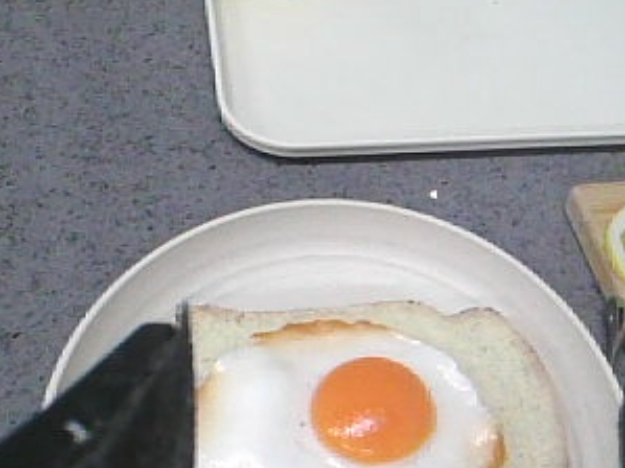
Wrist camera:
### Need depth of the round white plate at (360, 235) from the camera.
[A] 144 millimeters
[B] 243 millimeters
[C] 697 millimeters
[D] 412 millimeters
D

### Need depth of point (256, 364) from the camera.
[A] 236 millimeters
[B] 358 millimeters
B

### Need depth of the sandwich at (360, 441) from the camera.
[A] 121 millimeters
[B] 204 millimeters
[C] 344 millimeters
C

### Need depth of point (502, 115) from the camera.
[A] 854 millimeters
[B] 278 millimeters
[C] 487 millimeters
C

